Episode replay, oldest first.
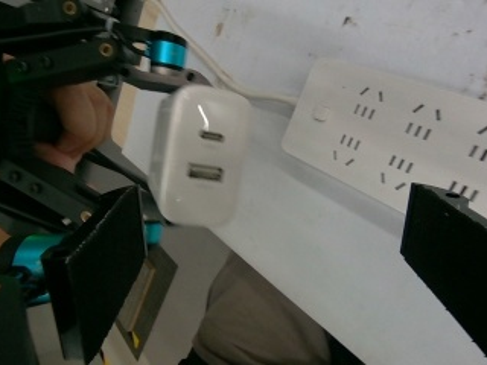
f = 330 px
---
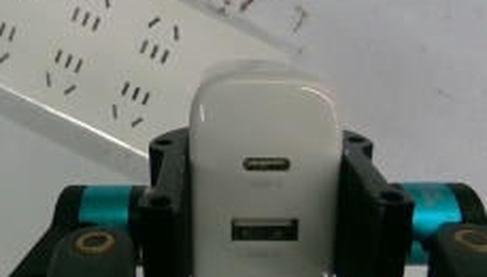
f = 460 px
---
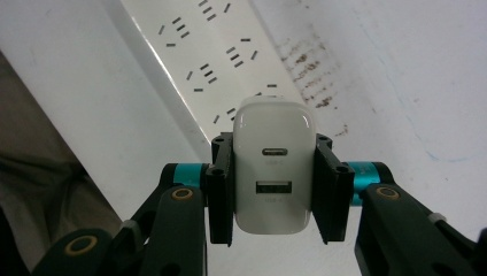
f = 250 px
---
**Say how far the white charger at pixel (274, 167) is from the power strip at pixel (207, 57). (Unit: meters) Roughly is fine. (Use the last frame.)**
Just about 0.14 m.

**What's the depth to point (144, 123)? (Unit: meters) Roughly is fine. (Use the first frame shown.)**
0.50 m, roughly.

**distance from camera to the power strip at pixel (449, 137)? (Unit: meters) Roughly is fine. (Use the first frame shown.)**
Roughly 0.22 m from the viewpoint.

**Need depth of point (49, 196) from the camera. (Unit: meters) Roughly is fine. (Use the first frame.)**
It's about 0.15 m away.

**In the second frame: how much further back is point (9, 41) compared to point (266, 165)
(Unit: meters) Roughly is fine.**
The gap is 0.15 m.

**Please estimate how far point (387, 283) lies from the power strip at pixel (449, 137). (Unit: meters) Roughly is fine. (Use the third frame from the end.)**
I get 0.12 m.

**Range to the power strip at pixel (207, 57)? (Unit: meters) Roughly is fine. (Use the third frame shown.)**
0.20 m, roughly.

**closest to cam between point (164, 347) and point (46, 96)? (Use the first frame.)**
I'd say point (46, 96).

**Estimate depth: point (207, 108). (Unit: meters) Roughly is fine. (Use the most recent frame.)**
Estimated at 0.21 m.

